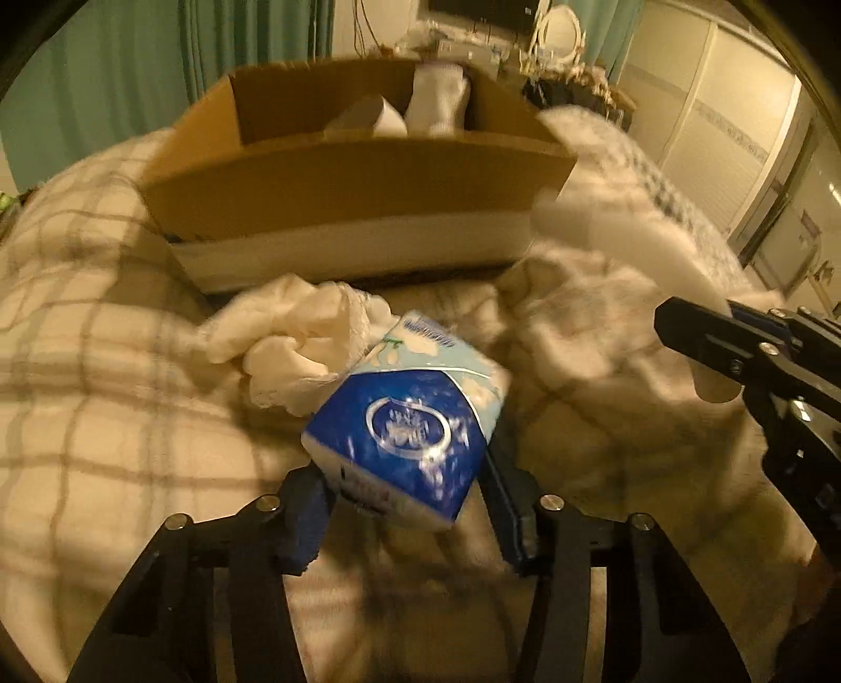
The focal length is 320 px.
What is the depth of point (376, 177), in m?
0.124
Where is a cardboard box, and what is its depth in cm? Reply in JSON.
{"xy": [249, 162], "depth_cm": 10.1}
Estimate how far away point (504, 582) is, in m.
0.104
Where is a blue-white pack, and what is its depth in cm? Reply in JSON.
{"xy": [401, 437], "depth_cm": 9.2}
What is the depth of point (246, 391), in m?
0.151
